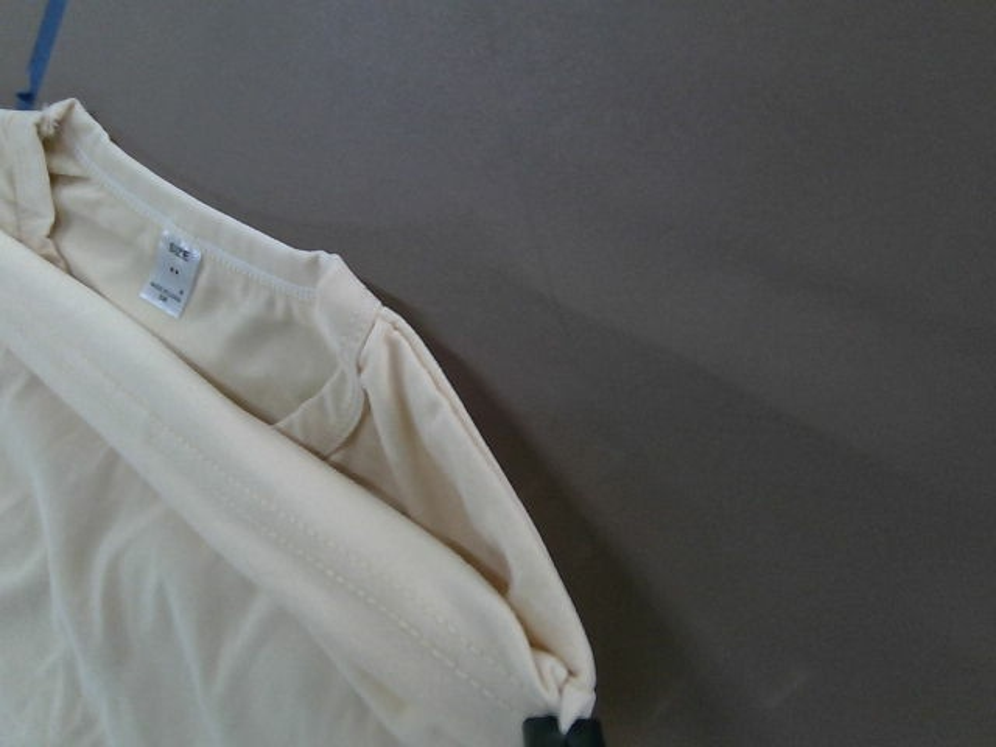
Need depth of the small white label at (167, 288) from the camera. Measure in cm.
25.8 cm.
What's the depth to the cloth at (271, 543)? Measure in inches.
8.0 in.
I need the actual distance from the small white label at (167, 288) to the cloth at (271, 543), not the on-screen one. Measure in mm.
110 mm.
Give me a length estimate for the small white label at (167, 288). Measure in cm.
2.6 cm.
